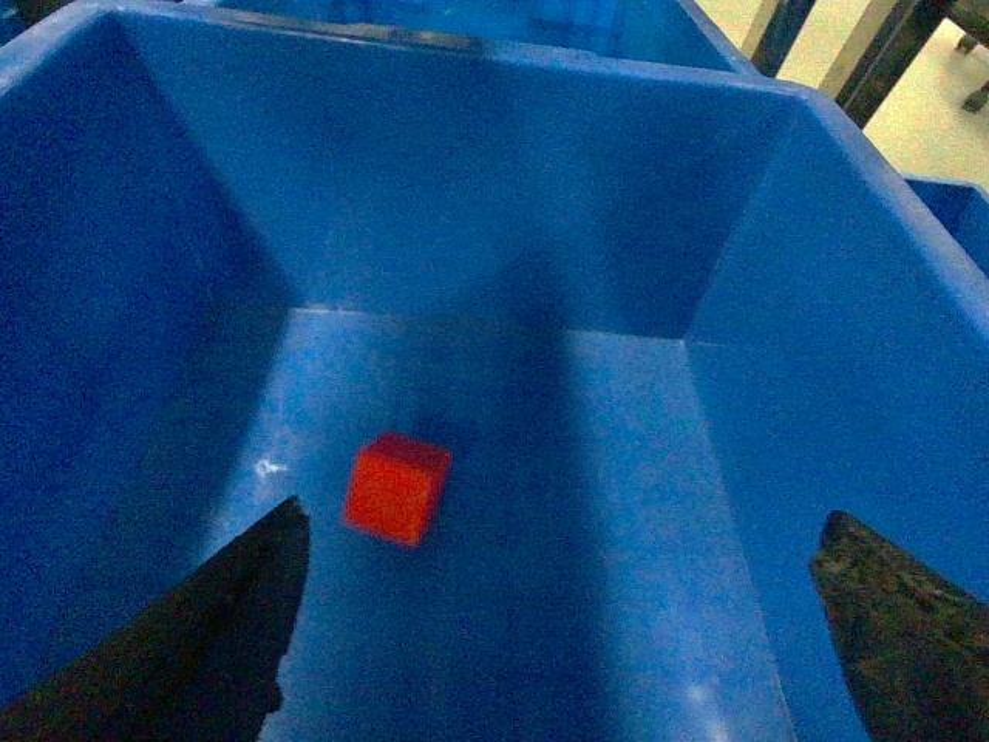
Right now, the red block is 6.9 inches from the gripper tips.
